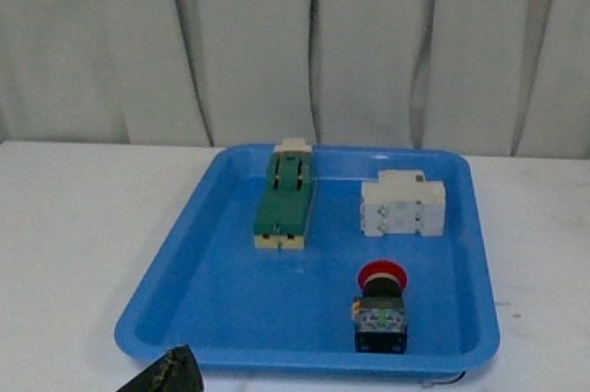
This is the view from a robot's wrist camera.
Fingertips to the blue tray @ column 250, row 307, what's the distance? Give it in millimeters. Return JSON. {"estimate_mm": 428}
